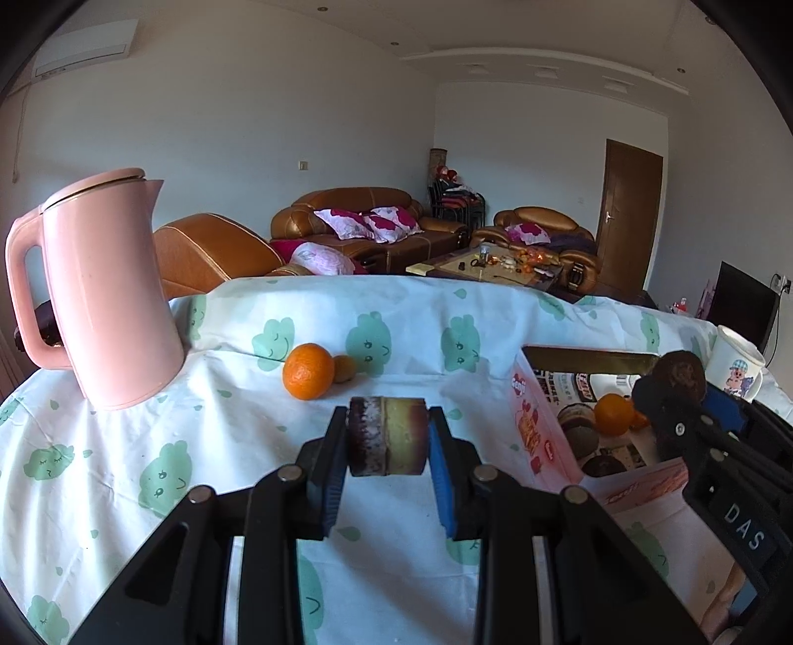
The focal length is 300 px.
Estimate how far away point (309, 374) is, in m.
0.232
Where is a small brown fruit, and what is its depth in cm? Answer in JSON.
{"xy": [345, 368], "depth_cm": 26.8}
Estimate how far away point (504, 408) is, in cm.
24.9
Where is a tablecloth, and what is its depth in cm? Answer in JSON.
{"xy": [248, 447], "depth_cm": 19.2}
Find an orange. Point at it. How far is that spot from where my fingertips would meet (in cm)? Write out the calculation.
Where the fingertips would meet: pixel (386, 418), depth: about 13.1 cm
Orange: pixel (309, 371), depth: about 23.2 cm
Forward = object depth - fingertip depth = 23.2 - 13.1 = 10.1 cm
Right of the fingertips: about -6.1 cm
Down from the fingertips: about -1.0 cm
Distance = sqrt(forward^2 + right^2 + down^2) = sqrt(10.1^2 + (-6.1)^2 + (-1.0)^2) = 11.8 cm
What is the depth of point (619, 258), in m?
3.231
